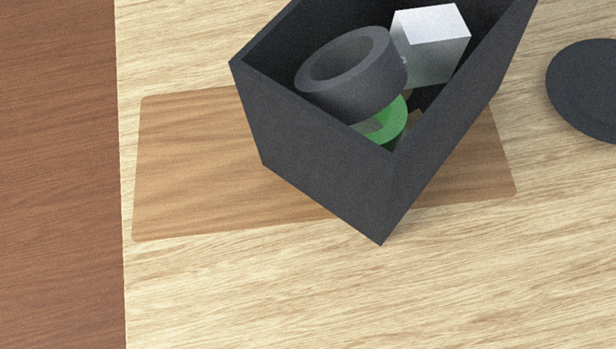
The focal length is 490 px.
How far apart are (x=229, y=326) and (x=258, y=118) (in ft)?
0.831

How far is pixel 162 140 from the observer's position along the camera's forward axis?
2.360 feet

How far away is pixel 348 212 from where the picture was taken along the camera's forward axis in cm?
60.3

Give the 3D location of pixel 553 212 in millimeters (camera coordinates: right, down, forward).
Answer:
(313, 49, 626)

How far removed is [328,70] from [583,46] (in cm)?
42.5

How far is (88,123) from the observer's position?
1.582 metres

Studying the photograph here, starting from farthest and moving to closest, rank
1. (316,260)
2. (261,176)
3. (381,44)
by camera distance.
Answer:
(261,176) > (316,260) > (381,44)

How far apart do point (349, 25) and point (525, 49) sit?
29.3cm

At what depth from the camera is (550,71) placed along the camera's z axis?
70.6 centimetres

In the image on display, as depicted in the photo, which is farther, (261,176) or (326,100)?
(261,176)

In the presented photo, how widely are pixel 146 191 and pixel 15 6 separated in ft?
5.281

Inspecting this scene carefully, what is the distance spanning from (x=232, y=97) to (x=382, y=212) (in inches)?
13.05

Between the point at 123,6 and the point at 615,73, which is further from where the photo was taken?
the point at 123,6

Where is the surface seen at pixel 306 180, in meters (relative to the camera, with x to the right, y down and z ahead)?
(-0.002, 0.008, 0.616)

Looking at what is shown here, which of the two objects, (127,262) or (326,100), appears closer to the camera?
(326,100)

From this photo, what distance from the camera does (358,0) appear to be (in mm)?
631

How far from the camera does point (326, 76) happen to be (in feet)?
1.820

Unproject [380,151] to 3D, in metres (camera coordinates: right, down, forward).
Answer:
(0.064, -0.020, 0.433)

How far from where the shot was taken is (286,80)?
0.592 meters

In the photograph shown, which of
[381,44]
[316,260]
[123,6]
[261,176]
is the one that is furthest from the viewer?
[123,6]

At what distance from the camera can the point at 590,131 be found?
65.8 cm

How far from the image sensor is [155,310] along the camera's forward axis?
0.608 m

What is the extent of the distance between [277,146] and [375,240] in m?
0.170
